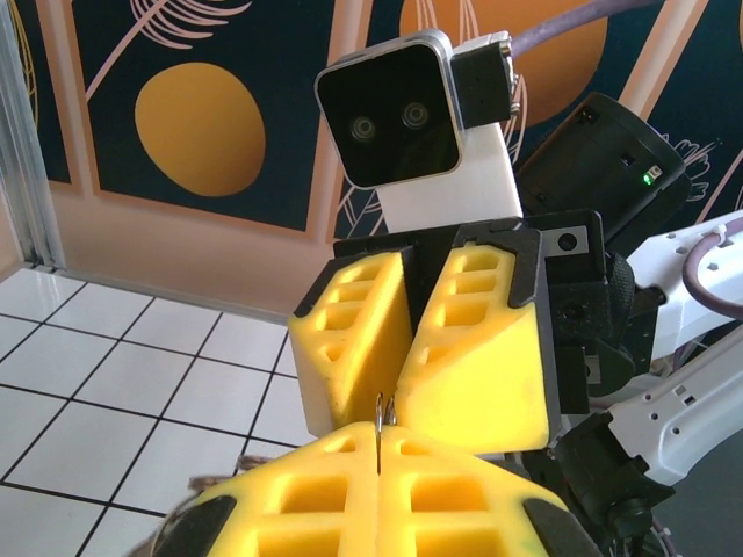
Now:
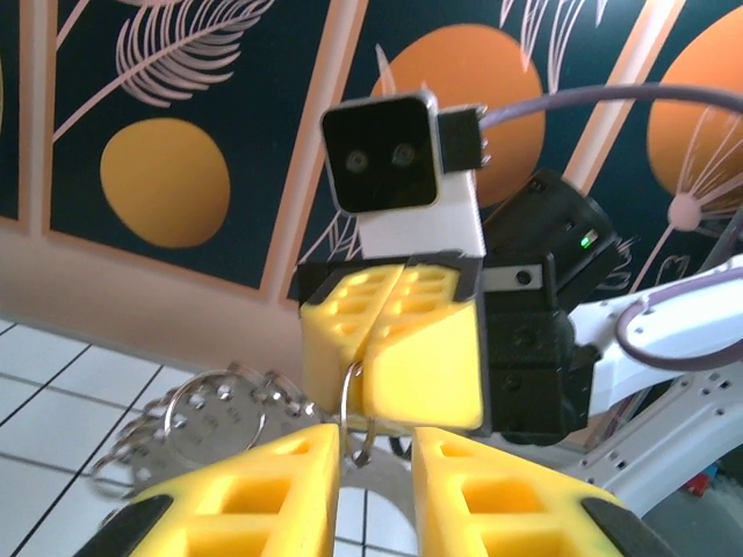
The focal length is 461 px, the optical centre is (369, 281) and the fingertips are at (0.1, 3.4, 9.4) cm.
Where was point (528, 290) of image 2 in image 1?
[573, 255]
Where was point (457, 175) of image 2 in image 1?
[484, 127]
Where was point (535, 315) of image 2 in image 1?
[582, 285]
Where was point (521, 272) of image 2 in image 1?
[564, 235]
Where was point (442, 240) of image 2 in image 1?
[473, 203]
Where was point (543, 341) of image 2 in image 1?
[593, 314]
